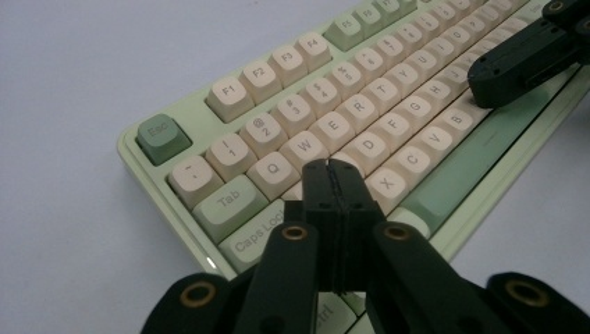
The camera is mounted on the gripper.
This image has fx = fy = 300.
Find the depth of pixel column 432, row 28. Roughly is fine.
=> 0.19 m
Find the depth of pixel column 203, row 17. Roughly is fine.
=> 0.24 m
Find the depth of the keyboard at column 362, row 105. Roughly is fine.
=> 0.15 m
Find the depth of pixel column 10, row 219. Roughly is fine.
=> 0.15 m
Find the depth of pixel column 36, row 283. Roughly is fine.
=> 0.13 m
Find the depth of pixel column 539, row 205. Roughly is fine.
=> 0.16 m
